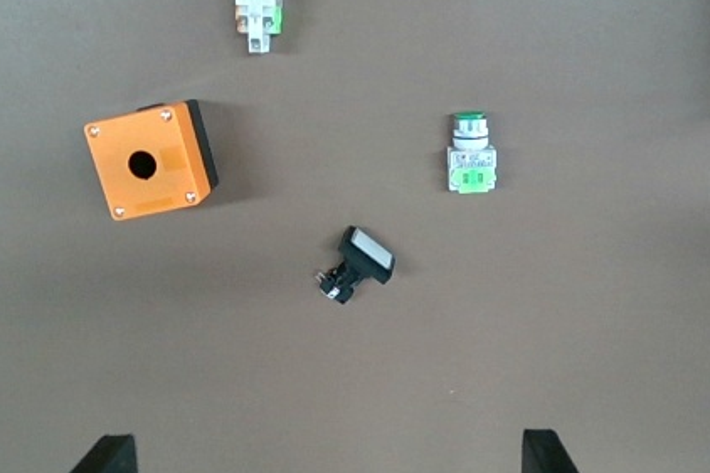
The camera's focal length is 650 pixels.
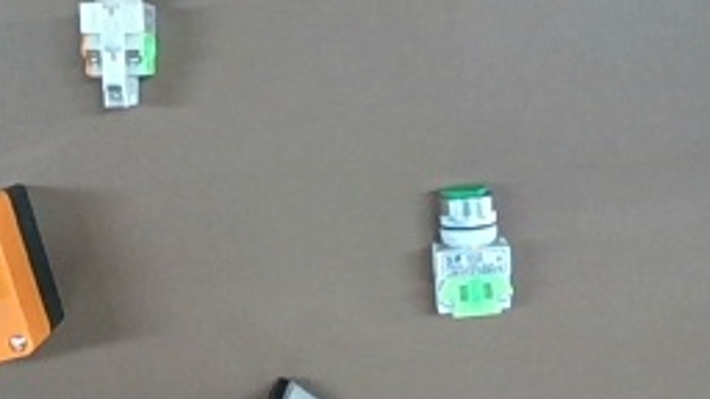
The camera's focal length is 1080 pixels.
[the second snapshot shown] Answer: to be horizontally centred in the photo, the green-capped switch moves left.
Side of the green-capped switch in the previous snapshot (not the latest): right.
